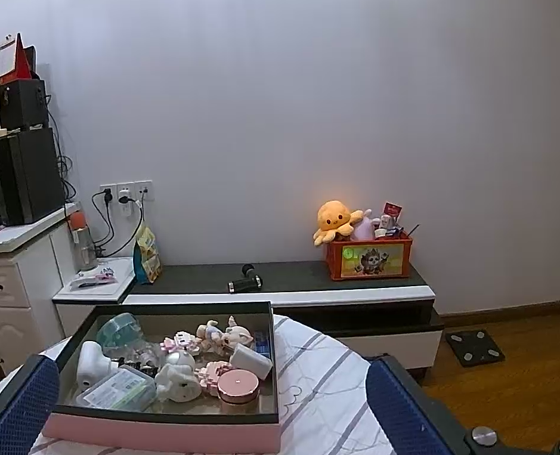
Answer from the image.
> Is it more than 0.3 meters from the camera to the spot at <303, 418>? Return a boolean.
True
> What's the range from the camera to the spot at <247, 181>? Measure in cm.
152.7
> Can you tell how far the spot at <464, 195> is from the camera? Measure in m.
1.579
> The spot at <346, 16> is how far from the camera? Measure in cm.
134.7
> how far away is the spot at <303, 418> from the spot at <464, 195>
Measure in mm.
1511
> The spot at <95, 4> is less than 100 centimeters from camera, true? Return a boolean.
False
